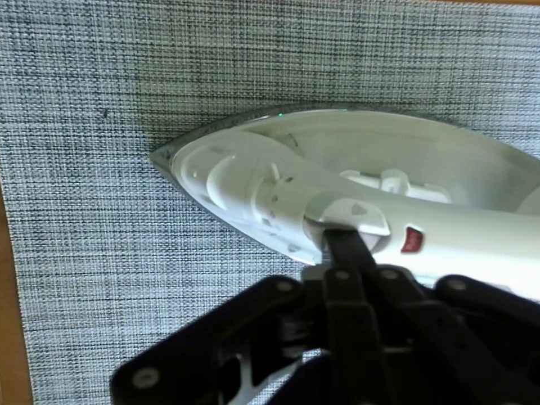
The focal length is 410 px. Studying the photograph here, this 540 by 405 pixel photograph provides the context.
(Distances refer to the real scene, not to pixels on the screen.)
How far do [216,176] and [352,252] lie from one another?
88mm

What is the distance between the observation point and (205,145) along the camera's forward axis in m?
0.221

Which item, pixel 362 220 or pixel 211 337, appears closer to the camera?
pixel 211 337

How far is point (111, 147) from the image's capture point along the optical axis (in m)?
0.265

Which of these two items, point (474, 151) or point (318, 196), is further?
point (474, 151)

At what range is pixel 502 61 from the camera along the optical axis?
282mm

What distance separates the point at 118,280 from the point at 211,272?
6.4 cm

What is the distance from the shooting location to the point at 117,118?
0.261 metres

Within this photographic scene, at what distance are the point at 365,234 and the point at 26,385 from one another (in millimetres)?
278

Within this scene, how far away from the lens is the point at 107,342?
0.975ft

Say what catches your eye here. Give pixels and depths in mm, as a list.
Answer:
- round pale button (354, 214): 169 mm

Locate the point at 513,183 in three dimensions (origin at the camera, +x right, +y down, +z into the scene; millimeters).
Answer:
(136, -11, 231)

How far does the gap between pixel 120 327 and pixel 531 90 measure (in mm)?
335

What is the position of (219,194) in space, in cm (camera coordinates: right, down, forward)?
(-2.5, -0.4, 20.4)

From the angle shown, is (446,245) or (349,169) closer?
(446,245)

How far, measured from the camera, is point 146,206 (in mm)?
277

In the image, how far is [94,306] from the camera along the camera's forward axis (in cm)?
29.0

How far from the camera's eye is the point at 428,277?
0.604 feet
